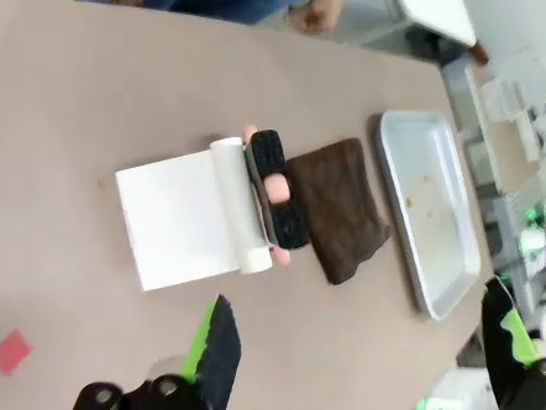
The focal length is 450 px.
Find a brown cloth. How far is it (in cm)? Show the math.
Position in the image: (327, 178)
Opposite edges: (319, 150), (361, 262)
Span in pixels = sqrt((361 - 319)^2 + (262 - 150)^2) = 120 px
Real span: about 15.7 cm
Distance from the camera = focal length * real span / span in pixels = 450 * 15.7 / 120 = 58.9 cm
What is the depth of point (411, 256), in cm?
68.3
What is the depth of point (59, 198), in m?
0.308
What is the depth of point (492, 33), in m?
3.732
